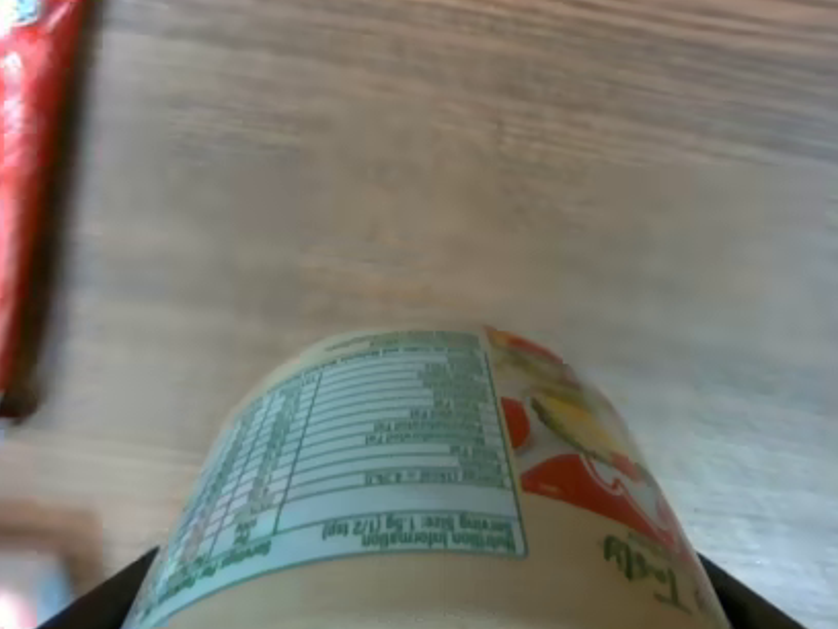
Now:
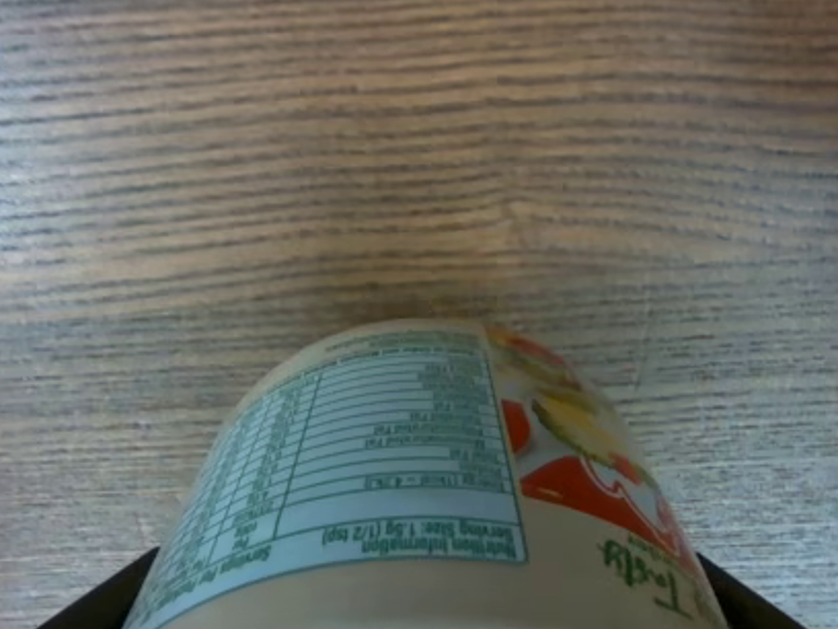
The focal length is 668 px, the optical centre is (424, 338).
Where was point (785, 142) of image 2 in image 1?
out of view
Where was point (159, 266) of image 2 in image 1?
[788, 15]
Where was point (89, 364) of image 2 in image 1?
[692, 87]
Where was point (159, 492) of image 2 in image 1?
[692, 213]
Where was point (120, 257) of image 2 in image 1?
out of view
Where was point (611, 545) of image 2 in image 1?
on the gripper
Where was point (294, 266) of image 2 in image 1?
out of view
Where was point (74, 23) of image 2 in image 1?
out of view
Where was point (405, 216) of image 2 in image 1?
out of view
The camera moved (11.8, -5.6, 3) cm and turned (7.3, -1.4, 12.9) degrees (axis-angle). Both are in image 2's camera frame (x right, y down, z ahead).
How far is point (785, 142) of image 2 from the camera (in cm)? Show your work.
Match in image 1: out of view, so can't triangulate
Estimated depth ≈ 12.4 cm
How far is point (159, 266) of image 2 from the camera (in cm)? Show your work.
Match in image 1: (788, 15)
Lens distortion: small
Corrected for the turn = (788, 15) rotated by (-7.3, 1.4, -12.9) degrees = (719, 41)
Shift in x = 719 - 159 = 560 px
Pixels from centre = 719 - 424 = 295 px
Depth = (focal length × move right - pixels from centre × move ahead) / shift = (668 × 11.8 - 295 × 3) / 560 = (7882.4 - 885) / 560 = 6997.4 / 560 = 12.5 cm
